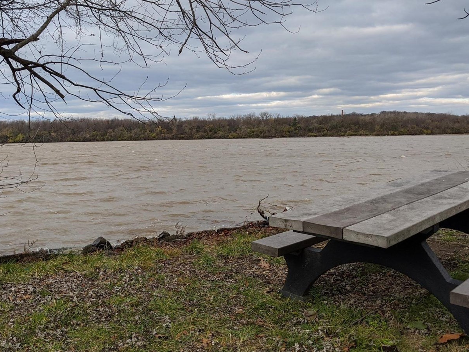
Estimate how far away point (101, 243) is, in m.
5.059
